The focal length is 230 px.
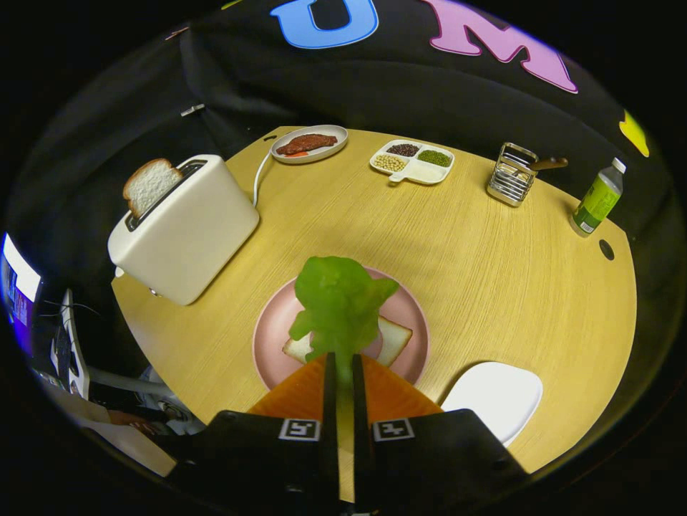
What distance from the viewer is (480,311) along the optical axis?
0.258 meters

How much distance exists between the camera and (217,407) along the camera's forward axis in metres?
0.230

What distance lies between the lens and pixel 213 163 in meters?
0.262

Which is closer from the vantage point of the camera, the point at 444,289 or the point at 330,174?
the point at 444,289

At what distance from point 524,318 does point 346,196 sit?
0.370 metres

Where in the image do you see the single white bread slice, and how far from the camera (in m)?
(393,338), 0.221 m

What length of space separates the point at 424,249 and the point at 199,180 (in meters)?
0.330

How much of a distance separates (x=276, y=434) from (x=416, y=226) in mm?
352

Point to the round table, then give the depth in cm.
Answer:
[491, 287], 27.2 cm

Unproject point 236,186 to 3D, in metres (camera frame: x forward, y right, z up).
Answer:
(0.319, -0.164, 0.126)

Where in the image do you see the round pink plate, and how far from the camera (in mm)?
(269, 337), 264 mm

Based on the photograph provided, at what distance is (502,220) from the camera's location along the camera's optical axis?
1.091 feet

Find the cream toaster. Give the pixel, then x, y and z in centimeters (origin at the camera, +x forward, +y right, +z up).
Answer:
(187, 229), at (26.6, -21.2, 4.6)

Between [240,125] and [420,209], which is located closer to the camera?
[420,209]

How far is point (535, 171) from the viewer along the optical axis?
0.258m

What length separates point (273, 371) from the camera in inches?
9.35

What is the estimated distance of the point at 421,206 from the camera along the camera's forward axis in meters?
0.377

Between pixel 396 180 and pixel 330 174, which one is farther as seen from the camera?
pixel 330 174

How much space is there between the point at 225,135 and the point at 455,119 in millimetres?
901

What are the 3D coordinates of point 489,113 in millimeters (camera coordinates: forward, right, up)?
(377, 348, 409)

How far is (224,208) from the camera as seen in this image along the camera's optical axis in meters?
0.310
